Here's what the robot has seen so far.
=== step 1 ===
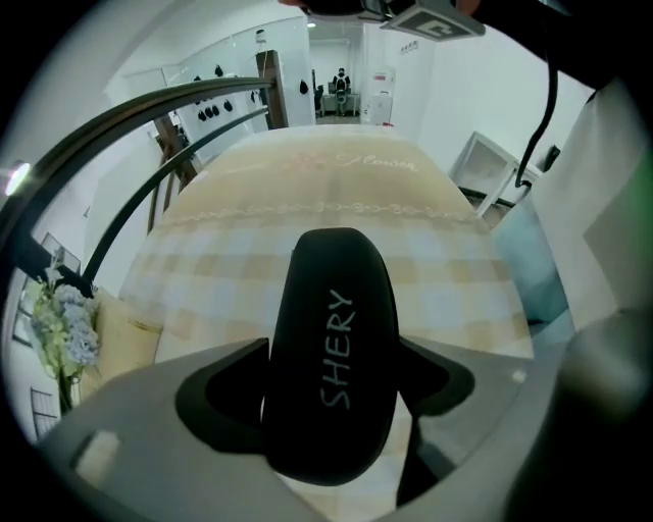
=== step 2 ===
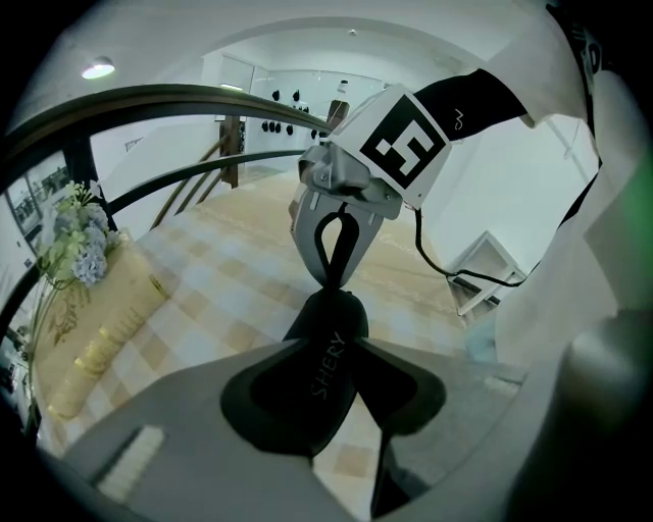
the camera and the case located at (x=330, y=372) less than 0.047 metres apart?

no

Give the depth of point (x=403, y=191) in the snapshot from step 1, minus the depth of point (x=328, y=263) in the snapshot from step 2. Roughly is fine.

0.04 metres

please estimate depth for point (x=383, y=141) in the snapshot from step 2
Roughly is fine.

0.08 metres

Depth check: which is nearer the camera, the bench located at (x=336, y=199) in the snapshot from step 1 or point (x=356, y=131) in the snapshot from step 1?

the bench located at (x=336, y=199) in the snapshot from step 1

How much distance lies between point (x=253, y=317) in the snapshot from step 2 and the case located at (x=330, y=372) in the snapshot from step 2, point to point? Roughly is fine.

0.10 metres

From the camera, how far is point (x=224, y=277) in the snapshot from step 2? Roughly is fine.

0.18 metres

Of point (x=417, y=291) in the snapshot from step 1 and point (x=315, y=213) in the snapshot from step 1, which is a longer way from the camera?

point (x=315, y=213) in the snapshot from step 1

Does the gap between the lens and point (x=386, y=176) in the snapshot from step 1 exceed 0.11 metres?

yes

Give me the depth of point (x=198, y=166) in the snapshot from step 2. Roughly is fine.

0.33 metres

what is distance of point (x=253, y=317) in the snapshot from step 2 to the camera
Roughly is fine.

0.15 metres

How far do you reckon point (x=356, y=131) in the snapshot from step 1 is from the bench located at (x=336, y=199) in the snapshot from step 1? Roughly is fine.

0.38 metres

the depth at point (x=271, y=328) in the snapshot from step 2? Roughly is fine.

0.15 metres

